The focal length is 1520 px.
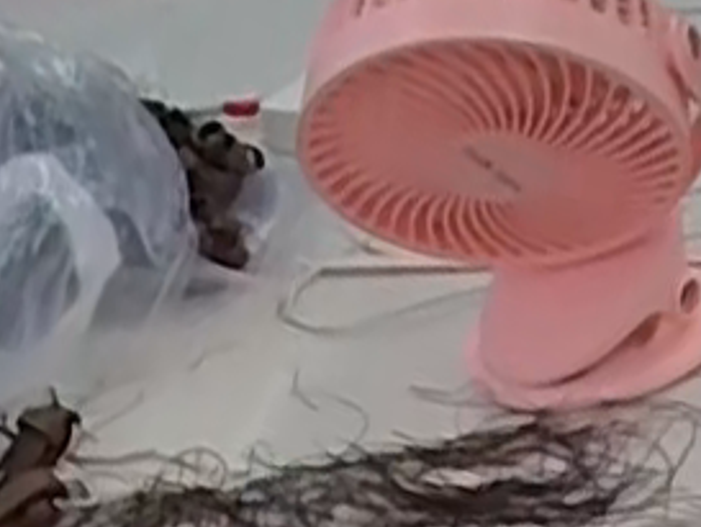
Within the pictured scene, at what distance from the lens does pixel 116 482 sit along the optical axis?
23.17 inches

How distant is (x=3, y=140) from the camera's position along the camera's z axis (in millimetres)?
618

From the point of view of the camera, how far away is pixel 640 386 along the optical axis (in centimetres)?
57.8

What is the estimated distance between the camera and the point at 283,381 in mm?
631

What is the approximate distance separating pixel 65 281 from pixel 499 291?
0.568 feet

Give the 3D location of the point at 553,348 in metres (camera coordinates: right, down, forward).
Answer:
(0.079, 0.033, 0.591)

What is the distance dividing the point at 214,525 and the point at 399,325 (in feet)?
0.475

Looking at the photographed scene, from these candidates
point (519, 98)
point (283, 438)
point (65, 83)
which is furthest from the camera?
point (65, 83)

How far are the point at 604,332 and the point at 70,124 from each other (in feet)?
0.758

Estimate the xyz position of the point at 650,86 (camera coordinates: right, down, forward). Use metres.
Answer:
(0.096, -0.057, 0.483)

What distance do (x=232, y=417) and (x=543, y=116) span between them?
0.678 ft

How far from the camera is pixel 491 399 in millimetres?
586

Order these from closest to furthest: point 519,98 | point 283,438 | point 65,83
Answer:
point 519,98, point 283,438, point 65,83

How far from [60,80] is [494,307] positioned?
0.230 m

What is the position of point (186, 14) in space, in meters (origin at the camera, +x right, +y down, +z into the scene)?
(-0.116, -0.178, 1.136)

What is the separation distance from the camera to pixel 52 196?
61.2 centimetres

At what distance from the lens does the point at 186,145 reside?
0.752 meters

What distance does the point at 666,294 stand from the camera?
58.2 centimetres

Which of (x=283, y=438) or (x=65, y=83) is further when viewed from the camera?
(x=65, y=83)

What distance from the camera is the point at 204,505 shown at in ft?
1.827

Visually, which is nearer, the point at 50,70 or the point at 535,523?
the point at 535,523

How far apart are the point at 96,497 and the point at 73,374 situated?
2.87 inches

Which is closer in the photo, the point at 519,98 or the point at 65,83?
the point at 519,98
